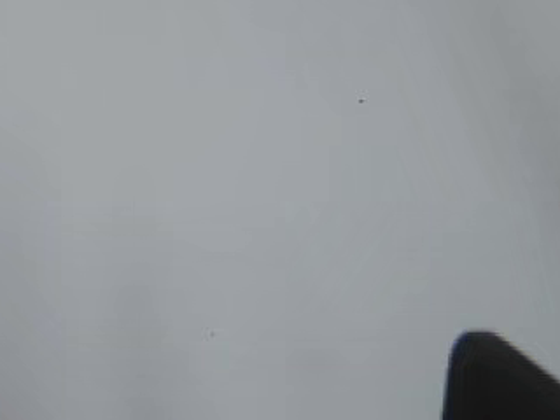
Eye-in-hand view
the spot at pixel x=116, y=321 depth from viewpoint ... 15.3 inches
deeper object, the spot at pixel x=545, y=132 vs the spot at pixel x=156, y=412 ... the spot at pixel x=545, y=132
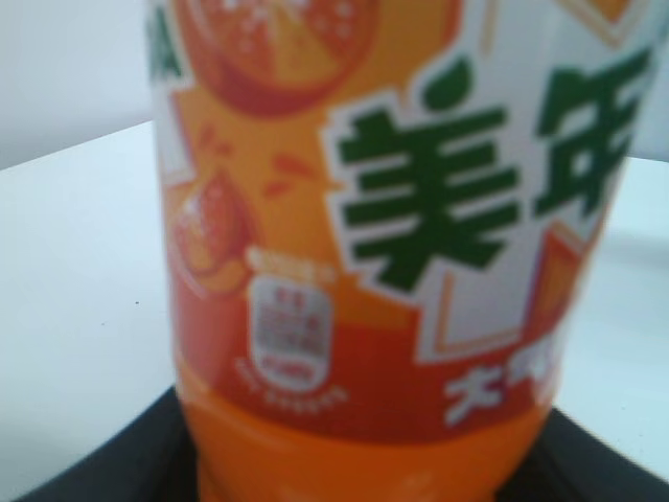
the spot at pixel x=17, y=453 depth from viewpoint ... 8.5 inches
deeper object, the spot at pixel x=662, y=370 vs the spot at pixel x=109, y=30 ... the spot at pixel x=109, y=30
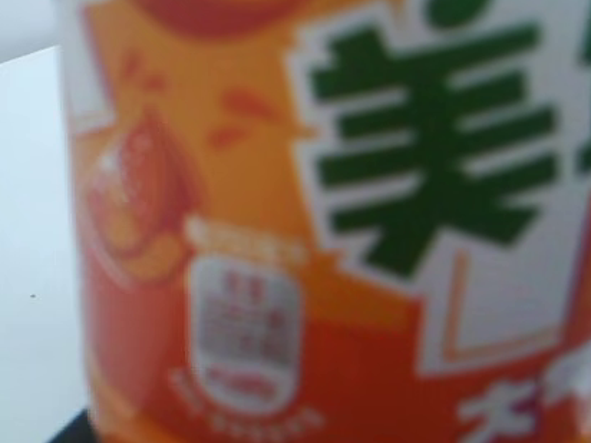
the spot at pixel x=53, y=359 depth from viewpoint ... 11.1 inches
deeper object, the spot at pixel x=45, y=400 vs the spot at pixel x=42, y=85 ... the spot at pixel x=42, y=85
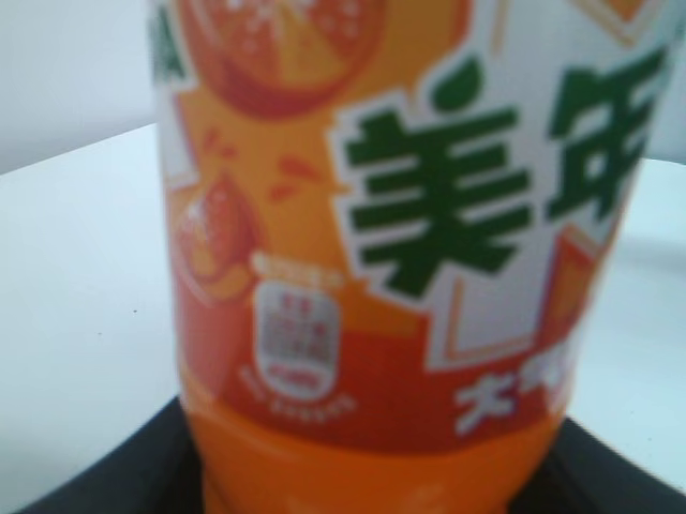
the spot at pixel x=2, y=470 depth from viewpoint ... 8.4 inches
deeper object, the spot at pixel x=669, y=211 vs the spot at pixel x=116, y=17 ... the spot at pixel x=116, y=17
